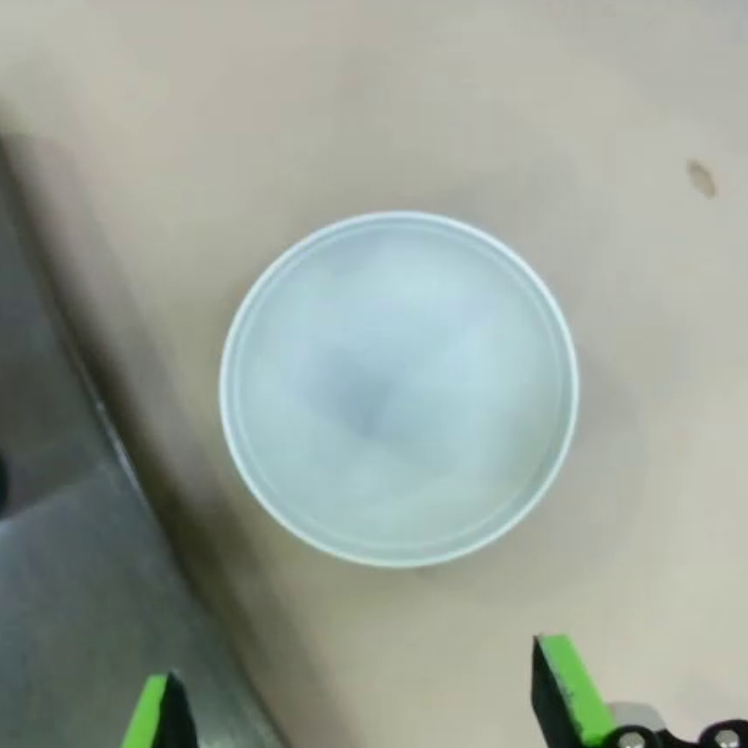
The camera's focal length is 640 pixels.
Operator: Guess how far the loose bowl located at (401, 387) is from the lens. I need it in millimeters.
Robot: 238 millimeters
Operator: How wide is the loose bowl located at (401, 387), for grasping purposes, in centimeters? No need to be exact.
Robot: 11 centimeters
